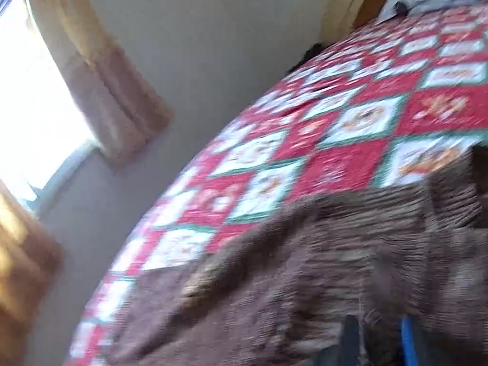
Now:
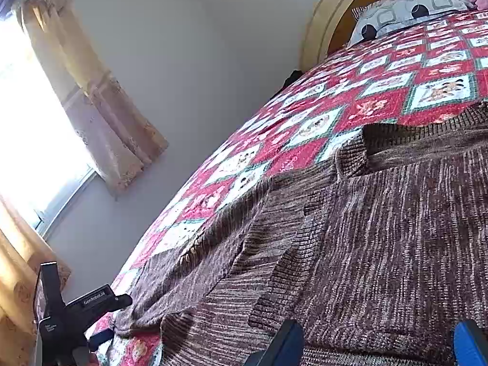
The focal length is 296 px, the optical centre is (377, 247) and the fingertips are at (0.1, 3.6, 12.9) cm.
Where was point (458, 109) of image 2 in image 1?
out of view
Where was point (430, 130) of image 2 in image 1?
out of view
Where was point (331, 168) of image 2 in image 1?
[417, 203]
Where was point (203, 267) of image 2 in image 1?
[217, 325]
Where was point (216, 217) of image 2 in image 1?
[232, 245]
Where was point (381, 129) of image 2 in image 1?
out of view
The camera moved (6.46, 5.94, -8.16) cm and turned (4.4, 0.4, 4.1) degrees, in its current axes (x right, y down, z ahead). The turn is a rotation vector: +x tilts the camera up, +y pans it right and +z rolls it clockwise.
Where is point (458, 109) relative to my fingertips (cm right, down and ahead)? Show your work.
In image 1: out of view, so can't triangulate
Depth by eye: about 27.4 cm
Right of the camera: about 8.4 cm
Down from the camera: about -14.4 cm
Offset = (right, down, depth) - fingertips = (8.4, -14.4, 27.4) - (0.1, 3.6, 12.9) = (8.3, -18.0, 14.5) cm
Would the fingertips close on that exact spot? no
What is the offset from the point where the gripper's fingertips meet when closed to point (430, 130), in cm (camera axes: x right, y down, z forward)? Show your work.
In image 1: out of view, so can't triangulate
Depth by eye: about 25.2 cm
Right of the camera: about 4.8 cm
Down from the camera: about -10.7 cm
Offset = (right, down, depth) - fingertips = (4.8, -10.7, 25.2) - (0.1, 3.6, 12.9) = (4.7, -14.3, 12.3) cm
Would the fingertips close on that exact spot? no
